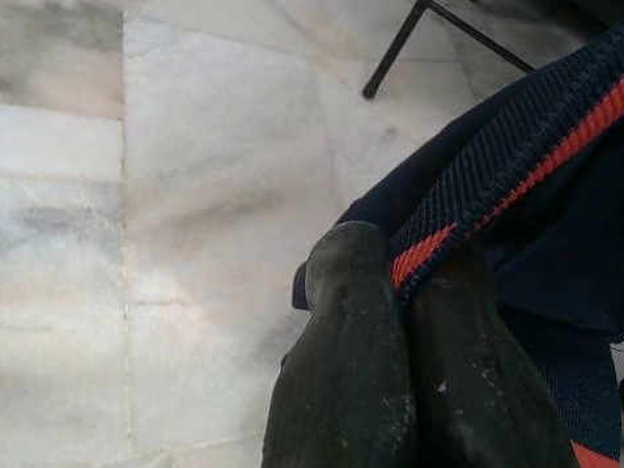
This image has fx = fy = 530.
Compute the depth of pixel (194, 353) in camera coordinates. (Unit: cm) A rough figure will do. Answer: 65
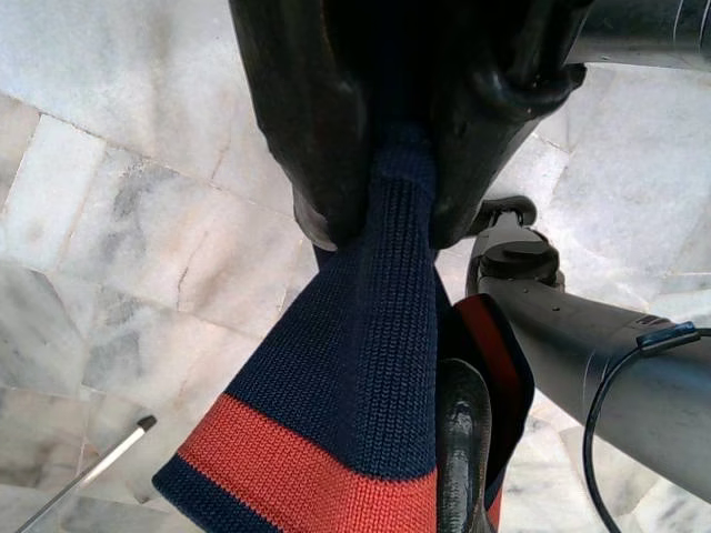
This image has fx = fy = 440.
Compute the depth of pixel (614, 365) in camera coordinates. (Unit: cm) A rough figure will do. Answer: 27
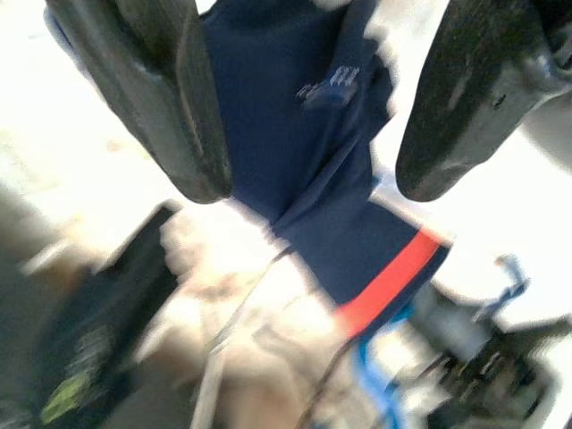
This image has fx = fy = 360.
Compute the depth of pixel (196, 183) in camera coordinates. (Unit: cm) A rough figure will do. Answer: 9
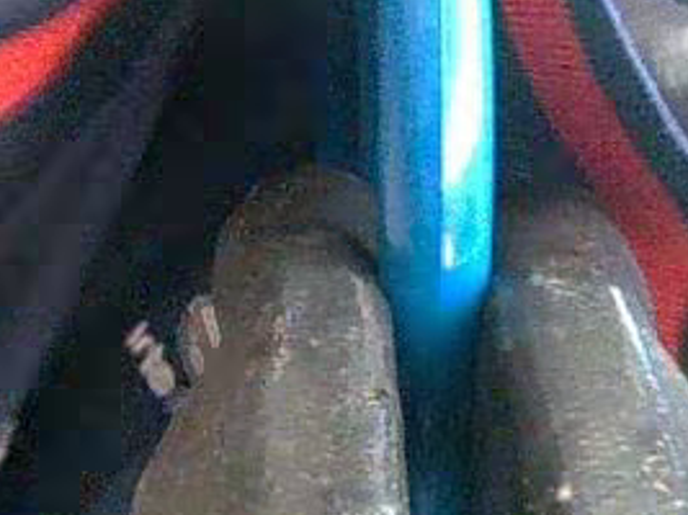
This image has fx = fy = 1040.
Compute the depth of pixel (323, 382) in camera coordinates. (Unit: cm) A rough figure will do. Answer: 6
